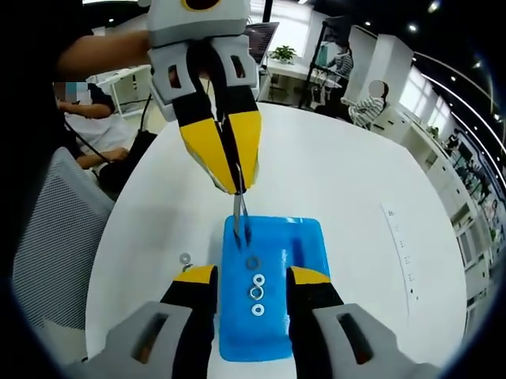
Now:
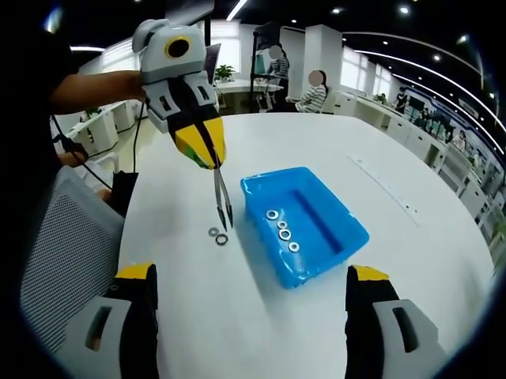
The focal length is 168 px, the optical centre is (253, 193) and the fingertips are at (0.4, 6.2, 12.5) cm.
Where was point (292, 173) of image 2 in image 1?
[297, 223]
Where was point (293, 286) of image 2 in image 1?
[229, 360]
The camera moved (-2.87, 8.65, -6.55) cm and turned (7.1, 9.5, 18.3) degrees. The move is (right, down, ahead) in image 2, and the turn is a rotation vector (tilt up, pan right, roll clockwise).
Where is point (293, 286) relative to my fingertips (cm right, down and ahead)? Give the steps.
In image 1: (229, 360)
Lens distortion: too large to triangulate
Depth ≈ 17.4 cm
Right of the camera ≈ 4.8 cm
Down from the camera ≈ 11.1 cm
From the fingertips = (right, down, depth) − fingertips = (4.8, 11.1, 17.4) − (0.4, 6.2, 12.5) = (4.4, 4.9, 4.9) cm
Is that point where the fingertips would close? no
